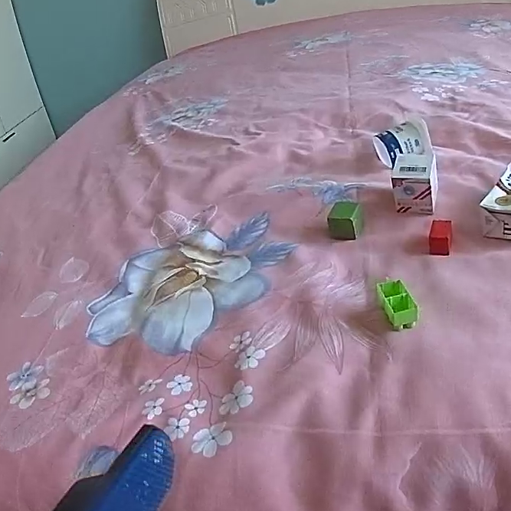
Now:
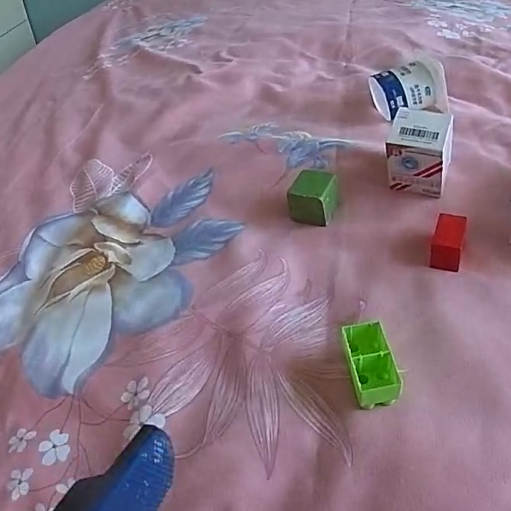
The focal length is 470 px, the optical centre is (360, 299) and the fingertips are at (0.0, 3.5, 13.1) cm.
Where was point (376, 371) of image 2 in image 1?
[402, 304]
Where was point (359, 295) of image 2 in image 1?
[385, 274]
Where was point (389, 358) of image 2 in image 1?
[409, 298]
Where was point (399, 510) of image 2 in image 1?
[426, 379]
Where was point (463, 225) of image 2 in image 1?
[448, 226]
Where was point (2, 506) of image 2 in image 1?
[139, 425]
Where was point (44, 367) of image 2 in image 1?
[163, 339]
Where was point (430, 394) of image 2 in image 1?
[437, 318]
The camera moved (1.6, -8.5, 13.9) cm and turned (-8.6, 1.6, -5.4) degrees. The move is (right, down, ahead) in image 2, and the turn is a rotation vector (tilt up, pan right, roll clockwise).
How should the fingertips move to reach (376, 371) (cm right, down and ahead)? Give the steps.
In image 1: (402, 304)
Lens distortion: small
With the camera's turn undone = (402, 304) rotated by (8.6, -1.6, 5.4) degrees = (392, 237)
Disparity in y = 237 - 371 = -134 px
Pixels from centre = 237 - 299 = -62 px
Depth = (focal length * move down - pixels from centre * move ahead) / disparity = (470 * (-8.5) - (-62) * 13.9) / (-134) = (-3995 - (-861.8)) / (-134) = -3133.2 / (-134) = 23.4 cm
Right of the camera = (x - centre x) * depth / focal length = (376 - 360) * 23.4 / 470 = 0.8 cm
Down from the camera = (y - centre y) * depth / focal length = (371 - 299) * 23.4 / 470 = 3.6 cm
Offset = (right, down, depth) - fingertips = (0.8, 3.6, 23.4) - (0.0, 3.5, 13.1) = (0.8, 0.1, 10.3) cm
Is that point where the fingertips would close? no
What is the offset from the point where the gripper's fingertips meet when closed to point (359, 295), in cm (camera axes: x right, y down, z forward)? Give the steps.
In image 1: (385, 274)
Lens distortion: small
With the camera's turn undone = (385, 274) rotated by (8.6, -1.6, 5.4) degrees = (378, 204)
Disparity in y = 204 - 295 = -91 px
Pixels from centre = 204 - 299 = -95 px
Depth = (focal length * move down - pixels from centre * move ahead) / disparity = (470 * (-8.5) - (-95) * 13.9) / (-91) = (-3995 - (-1320.5)) / (-91) = -2674.5 / (-91) = 29.4 cm
Right of the camera = (x - centre x) * depth / focal length = (359 - 360) * 29.4 / 470 = -0.1 cm
Down from the camera = (y - centre y) * depth / focal length = (295 - 299) * 29.4 / 470 = -0.3 cm
Offset = (right, down, depth) - fingertips = (-0.1, -0.3, 29.4) - (0.0, 3.5, 13.1) = (-0.1, -3.8, 16.3) cm
Is that point where the fingertips would close? no
